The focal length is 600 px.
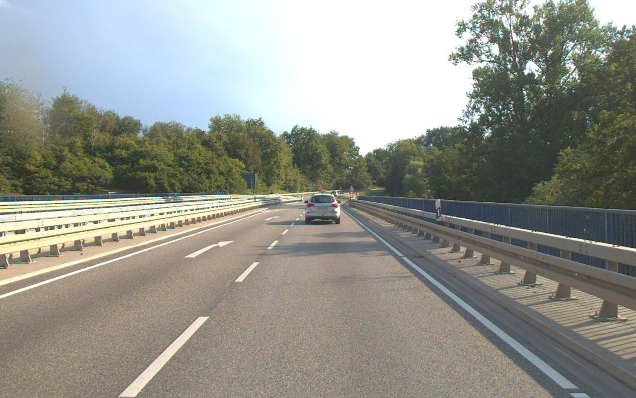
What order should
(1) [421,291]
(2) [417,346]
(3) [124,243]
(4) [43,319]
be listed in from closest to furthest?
(2) [417,346], (4) [43,319], (1) [421,291], (3) [124,243]

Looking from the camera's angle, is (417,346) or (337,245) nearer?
(417,346)

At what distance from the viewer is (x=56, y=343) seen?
6.13 metres

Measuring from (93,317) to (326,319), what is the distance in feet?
9.44

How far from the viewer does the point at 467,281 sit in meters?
10.3

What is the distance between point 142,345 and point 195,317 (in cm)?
139

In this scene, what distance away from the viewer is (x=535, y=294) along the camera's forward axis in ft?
27.6

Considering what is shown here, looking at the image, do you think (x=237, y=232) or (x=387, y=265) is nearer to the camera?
(x=387, y=265)

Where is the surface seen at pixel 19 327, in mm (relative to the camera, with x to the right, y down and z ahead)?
(-3436, 1402, 7018)

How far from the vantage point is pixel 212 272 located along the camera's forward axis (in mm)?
11266

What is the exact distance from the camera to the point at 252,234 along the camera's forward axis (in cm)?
2010

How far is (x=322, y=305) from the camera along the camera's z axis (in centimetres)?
817

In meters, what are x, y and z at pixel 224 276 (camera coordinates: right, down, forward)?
(-1.66, 1.31, 10.79)

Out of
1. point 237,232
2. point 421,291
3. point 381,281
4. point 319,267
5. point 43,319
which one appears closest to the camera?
point 43,319

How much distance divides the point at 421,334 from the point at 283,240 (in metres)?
11.5

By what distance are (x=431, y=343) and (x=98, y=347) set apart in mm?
3298

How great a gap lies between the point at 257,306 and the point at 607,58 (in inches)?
1093

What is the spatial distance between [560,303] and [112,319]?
5.65 m

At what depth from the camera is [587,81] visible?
32279mm

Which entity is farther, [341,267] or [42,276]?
[341,267]

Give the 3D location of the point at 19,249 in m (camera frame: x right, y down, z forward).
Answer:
(-5.91, 0.95, 12.05)

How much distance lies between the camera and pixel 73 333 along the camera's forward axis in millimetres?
6617

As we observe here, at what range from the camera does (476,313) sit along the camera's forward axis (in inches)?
303
